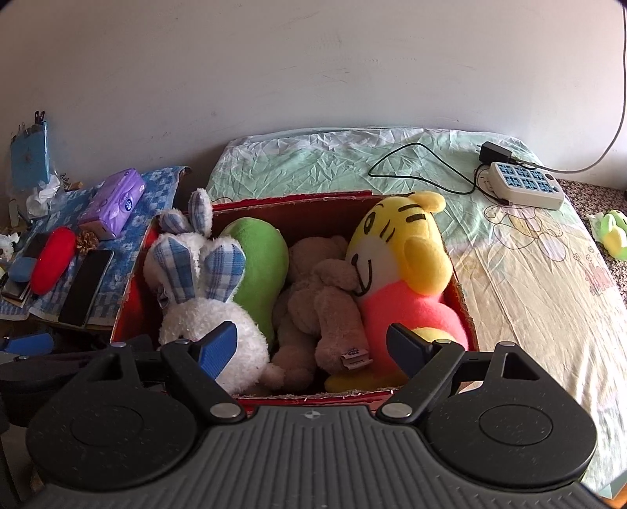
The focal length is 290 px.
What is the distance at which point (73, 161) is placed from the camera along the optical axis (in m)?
0.65

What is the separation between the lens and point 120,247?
1.550ft

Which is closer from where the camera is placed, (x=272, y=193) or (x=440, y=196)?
(x=440, y=196)

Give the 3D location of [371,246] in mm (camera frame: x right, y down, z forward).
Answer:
(48, -7, 242)

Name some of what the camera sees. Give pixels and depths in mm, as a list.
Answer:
- brown bear (329, 302): 237 mm
- red box (463, 309): 201 mm
- yellow tiger (400, 251): 217 mm
- bed (529, 282): 353 mm
- green plush (263, 255): 258 mm

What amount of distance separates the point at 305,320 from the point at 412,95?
22.96 inches

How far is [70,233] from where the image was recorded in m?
0.46

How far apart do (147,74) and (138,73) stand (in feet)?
0.09

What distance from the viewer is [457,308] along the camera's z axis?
8.13 inches

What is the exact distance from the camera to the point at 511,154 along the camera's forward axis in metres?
0.55

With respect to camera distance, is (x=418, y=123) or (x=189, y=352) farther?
(x=418, y=123)

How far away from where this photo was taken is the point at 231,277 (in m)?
0.19

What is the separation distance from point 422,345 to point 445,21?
2.178 ft

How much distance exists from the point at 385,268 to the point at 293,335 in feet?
0.33

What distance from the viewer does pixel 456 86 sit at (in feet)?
1.79

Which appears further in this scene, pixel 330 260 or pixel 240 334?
pixel 330 260

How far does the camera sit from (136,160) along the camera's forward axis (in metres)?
0.69

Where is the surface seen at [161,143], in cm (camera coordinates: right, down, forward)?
(-40.3, -29.2, 66.1)
